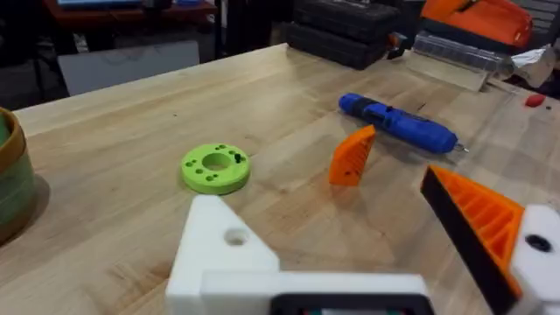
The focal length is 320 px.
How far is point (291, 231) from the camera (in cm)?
36.4
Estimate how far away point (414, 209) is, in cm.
41.5
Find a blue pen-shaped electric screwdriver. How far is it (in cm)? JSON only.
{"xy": [423, 132], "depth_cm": 51.0}
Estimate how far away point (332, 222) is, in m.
0.381
